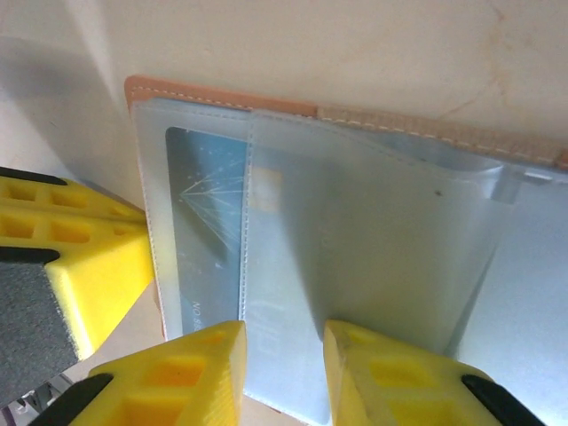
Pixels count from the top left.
[request] i need the depth for the dark grey card @ 206,232
Give it in mm. A rough figure will do.
[reply] 99 mm.
[request] i need the depth for pixel 312,159
Give it in mm. A rough figure will do.
[reply] 76 mm.
[request] i need the depth for pixel 373,116
Give it in mm. A rough figure will do.
[reply] 70 mm.
